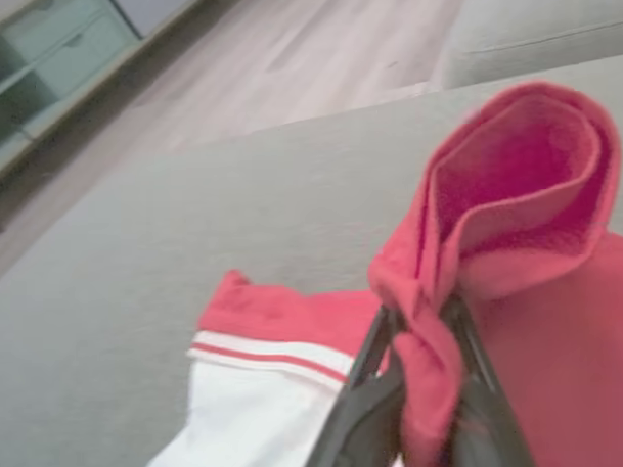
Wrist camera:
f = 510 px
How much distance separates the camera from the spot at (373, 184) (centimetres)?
The spot at (373, 184) is at a depth of 34.7 cm.
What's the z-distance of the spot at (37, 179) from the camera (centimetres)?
In this image, the depth of the spot at (37, 179) is roughly 225.4 cm.
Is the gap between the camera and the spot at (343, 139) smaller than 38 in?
yep
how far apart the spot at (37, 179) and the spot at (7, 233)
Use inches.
From the spot at (37, 179) to the spot at (7, 233) it is 15.2 in.
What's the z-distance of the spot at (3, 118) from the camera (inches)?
The estimated depth of the spot at (3, 118) from the camera is 81.1 in.
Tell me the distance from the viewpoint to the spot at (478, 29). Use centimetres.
The depth of the spot at (478, 29) is 55.1 cm.
